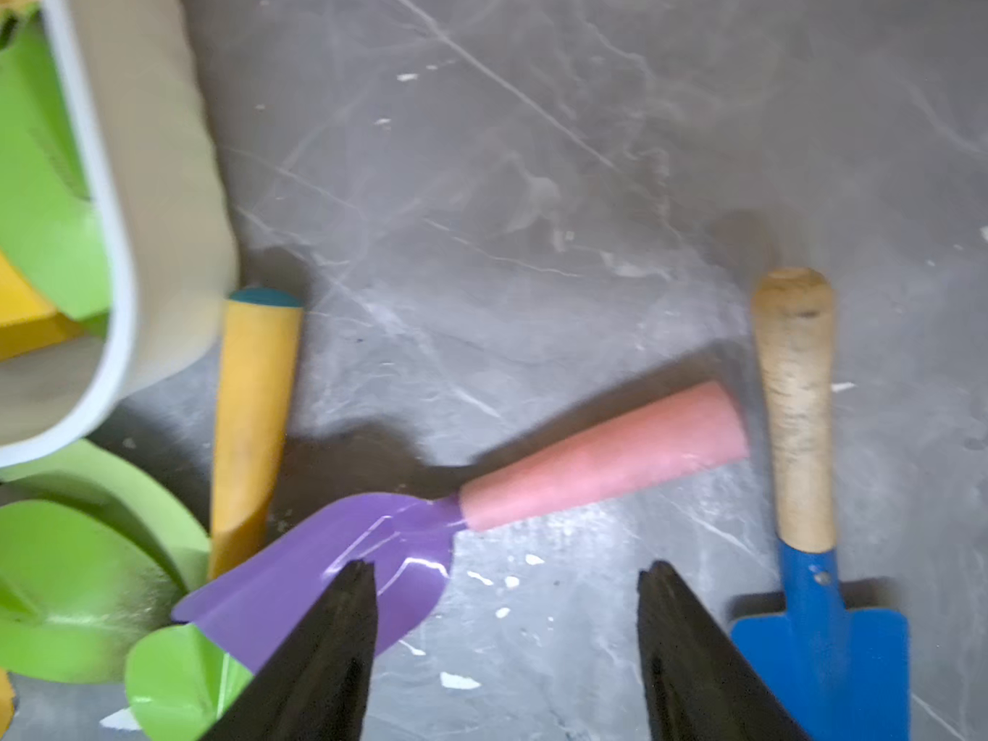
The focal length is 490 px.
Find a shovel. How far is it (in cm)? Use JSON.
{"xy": [684, 434], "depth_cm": 16.2}
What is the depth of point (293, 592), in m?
0.179
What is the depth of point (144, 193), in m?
0.137
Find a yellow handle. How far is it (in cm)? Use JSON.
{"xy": [259, 316], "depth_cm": 17.0}
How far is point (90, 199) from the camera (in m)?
0.165
